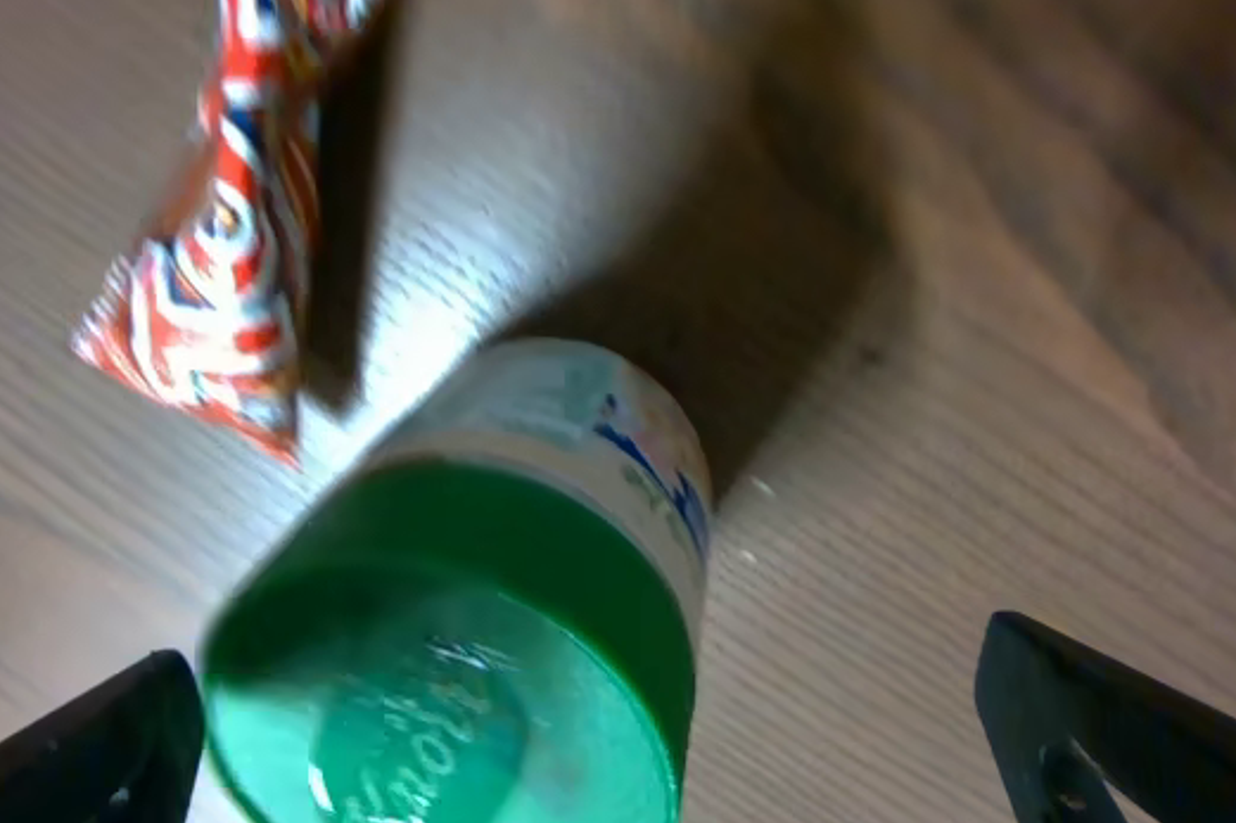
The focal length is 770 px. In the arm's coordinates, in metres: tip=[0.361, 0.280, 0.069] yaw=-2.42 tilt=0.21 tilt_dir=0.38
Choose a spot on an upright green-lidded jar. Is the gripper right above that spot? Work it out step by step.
Upright green-lidded jar: at (451, 627)
Going straight down, the gripper lands at: (565, 696)
Error right in the image: about -0.012 m
Error up in the image: about 0.014 m
Image right, in the arm's axes = (cos(yaw), sin(yaw)) = (cos(-2.42), sin(-2.42)) = (-0.751, -0.661)
Image up, in the arm's axes = (-sin(yaw), cos(yaw)) = (0.661, -0.751)
Move = error right * image right + error up * image up = -0.012 * (-0.751, -0.661) + 0.014 * (0.661, -0.751) = (0.018, -0.003) m
Target = tip + move = (0.361, 0.280) + (0.018, -0.003) = (0.379, 0.277) m
Length of the move = sqrt(0.018^2 + (-0.003)^2) = 0.018 m
Lined up (within 0.02 m)? 0.018 < 0.02, so yes
